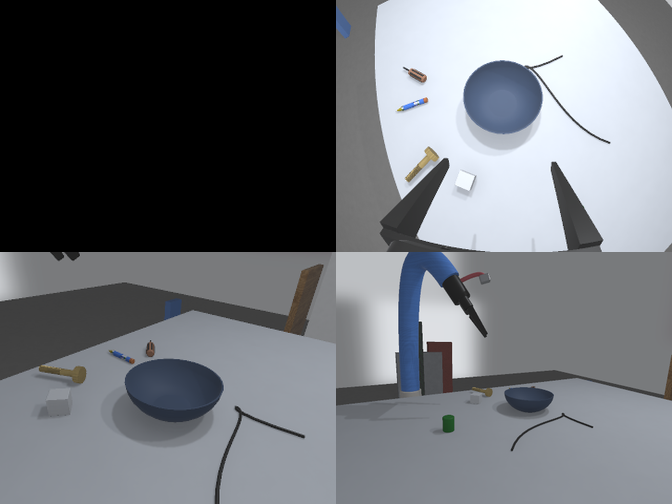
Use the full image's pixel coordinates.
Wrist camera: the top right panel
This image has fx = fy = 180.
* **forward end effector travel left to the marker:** 27.1 cm
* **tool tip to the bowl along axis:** 32.0 cm
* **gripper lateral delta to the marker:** left: 26.1 cm
